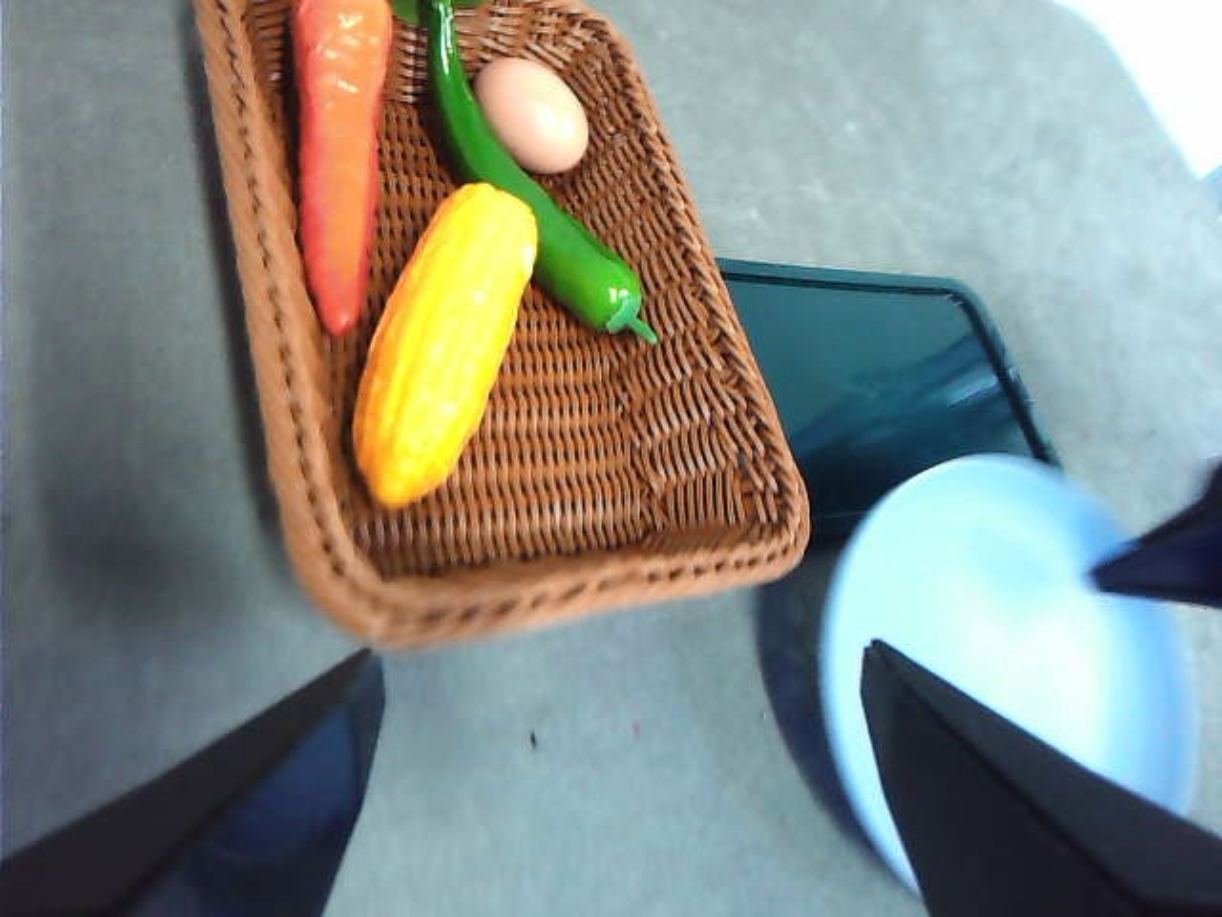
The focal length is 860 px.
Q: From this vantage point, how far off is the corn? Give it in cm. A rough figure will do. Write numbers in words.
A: thirty-one centimetres
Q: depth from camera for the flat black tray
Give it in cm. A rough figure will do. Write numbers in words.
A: fifty-one centimetres
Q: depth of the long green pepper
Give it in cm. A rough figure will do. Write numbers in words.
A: thirty-eight centimetres
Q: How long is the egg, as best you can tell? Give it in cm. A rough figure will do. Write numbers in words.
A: six centimetres
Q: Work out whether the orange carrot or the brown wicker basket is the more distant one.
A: the orange carrot
